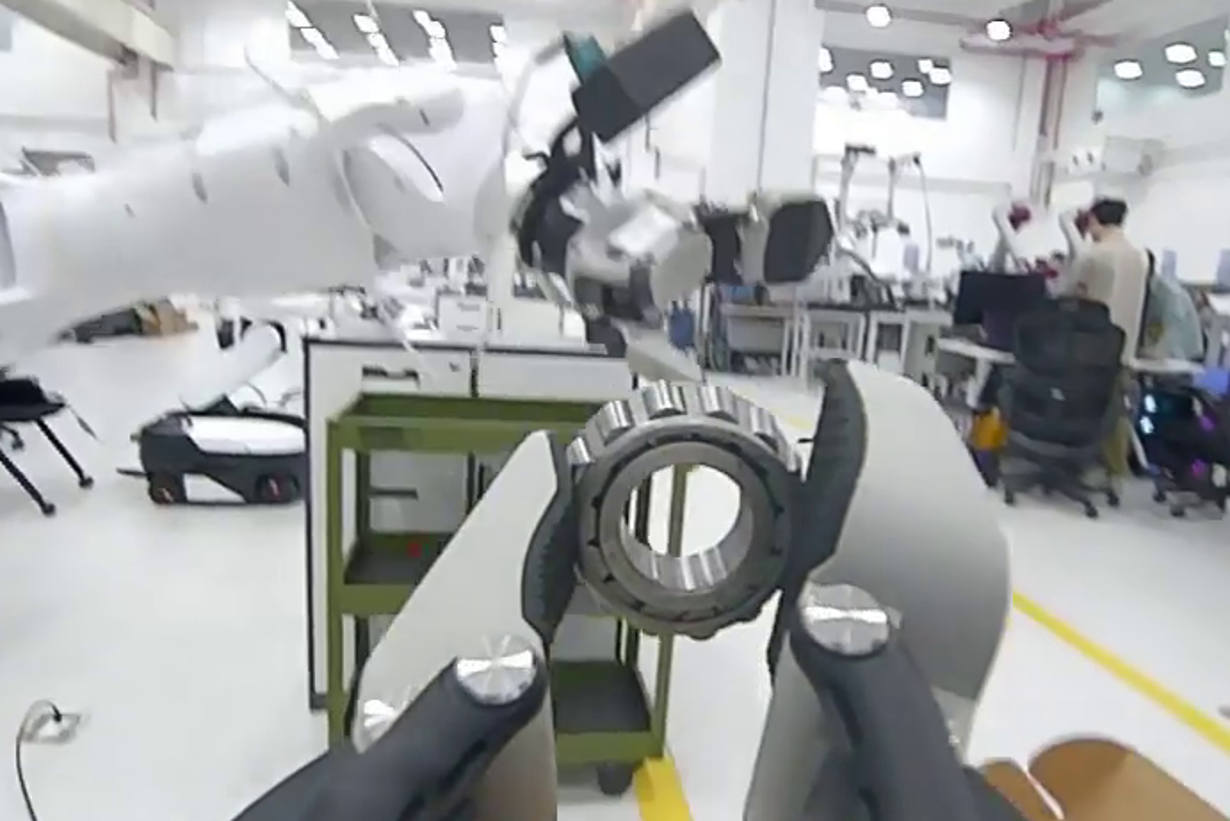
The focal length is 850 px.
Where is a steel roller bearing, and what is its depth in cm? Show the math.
Pixel: (666, 422)
Edge pixels: (662, 631), (695, 384)
Size in pixels = sqrt((695 - 662)^2 + (631 - 384)^2) = 249 px
True size ≈ 4.0 cm
Depth = focal length * true size / size in pixels = 850 * 4.0 / 249 = 13.7 cm
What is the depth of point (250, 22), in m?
5.91
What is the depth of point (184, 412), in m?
3.09
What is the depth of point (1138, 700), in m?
2.01
